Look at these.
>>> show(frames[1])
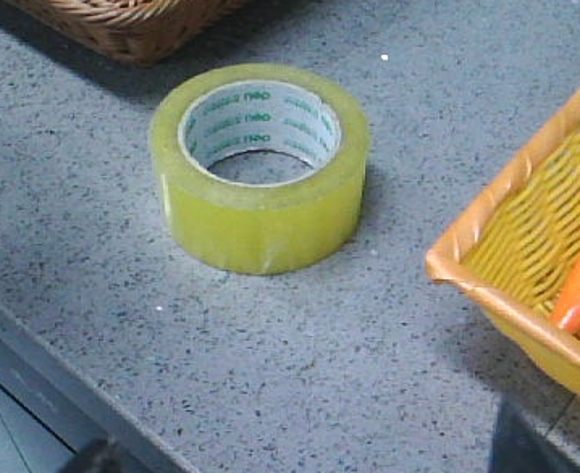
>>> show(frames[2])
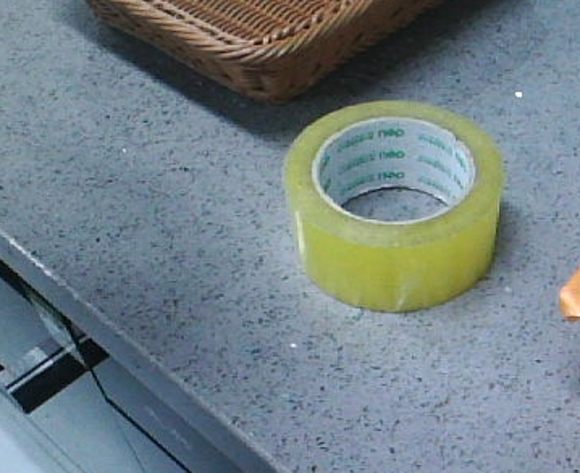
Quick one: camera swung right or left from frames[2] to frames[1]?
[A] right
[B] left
[A]
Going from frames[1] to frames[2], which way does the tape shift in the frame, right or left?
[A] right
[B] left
[A]
